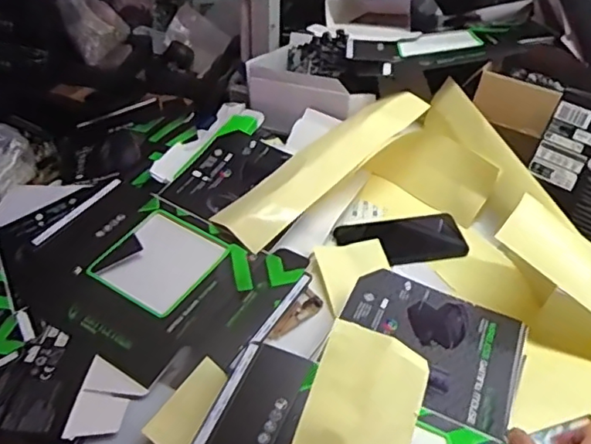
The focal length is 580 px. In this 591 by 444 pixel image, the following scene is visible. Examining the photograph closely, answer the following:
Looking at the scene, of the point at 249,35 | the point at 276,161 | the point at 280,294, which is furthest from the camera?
the point at 249,35

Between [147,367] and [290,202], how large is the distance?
0.881 ft

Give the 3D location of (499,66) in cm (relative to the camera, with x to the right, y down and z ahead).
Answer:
(29.6, -22.5, 84.4)

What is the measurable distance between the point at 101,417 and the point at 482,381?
1.220 feet

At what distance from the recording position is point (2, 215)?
0.793m

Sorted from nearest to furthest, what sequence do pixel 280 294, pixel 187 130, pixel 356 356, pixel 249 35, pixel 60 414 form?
pixel 356 356, pixel 60 414, pixel 280 294, pixel 187 130, pixel 249 35

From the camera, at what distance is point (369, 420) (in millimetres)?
440

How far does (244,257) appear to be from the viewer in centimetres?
69.4

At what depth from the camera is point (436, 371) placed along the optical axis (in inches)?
22.38

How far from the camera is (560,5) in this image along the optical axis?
0.806m

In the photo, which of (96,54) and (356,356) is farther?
(96,54)

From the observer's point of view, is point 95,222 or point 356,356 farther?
point 95,222

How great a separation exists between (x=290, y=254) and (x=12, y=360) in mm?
322

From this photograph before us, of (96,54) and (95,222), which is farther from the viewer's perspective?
(96,54)

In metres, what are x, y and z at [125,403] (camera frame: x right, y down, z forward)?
(-0.169, 0.180, 0.577)

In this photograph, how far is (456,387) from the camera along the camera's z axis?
0.555 m

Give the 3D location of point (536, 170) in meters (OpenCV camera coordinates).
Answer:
(0.297, -0.063, 0.718)

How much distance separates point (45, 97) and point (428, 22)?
29.19 inches

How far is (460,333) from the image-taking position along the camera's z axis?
1.998 ft

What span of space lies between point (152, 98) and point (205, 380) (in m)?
0.614

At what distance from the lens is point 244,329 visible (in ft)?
2.039

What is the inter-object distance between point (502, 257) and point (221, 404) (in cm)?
40.8

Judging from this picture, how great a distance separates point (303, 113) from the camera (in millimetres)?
901
